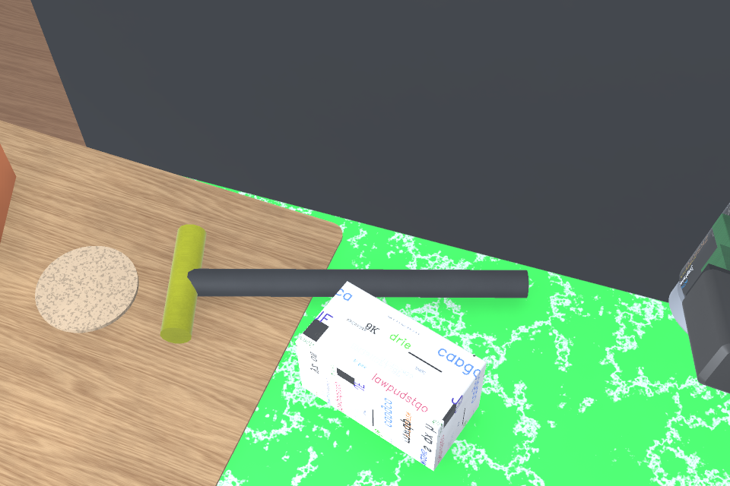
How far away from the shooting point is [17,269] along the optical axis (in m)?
0.86

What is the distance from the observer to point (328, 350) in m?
0.72

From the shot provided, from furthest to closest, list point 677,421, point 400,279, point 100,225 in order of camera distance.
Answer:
point 100,225
point 400,279
point 677,421

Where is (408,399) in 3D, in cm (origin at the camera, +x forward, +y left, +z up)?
(69.7, -3.2, -11.7)

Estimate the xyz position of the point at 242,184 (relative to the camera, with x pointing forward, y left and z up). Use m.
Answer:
(1.516, 0.197, 0.094)

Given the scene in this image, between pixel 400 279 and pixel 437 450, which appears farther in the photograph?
pixel 400 279

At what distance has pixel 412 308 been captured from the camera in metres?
0.83

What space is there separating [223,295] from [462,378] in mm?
239

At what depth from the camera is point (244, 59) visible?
1281 millimetres

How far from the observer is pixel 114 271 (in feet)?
2.81

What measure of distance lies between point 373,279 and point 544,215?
0.57 metres

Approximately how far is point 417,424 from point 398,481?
0.222 ft

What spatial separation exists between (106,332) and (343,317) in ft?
0.74

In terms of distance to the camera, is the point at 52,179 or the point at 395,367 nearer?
the point at 395,367

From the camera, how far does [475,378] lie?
2.327 ft

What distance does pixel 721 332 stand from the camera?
442 millimetres

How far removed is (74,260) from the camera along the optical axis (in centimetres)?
86.3
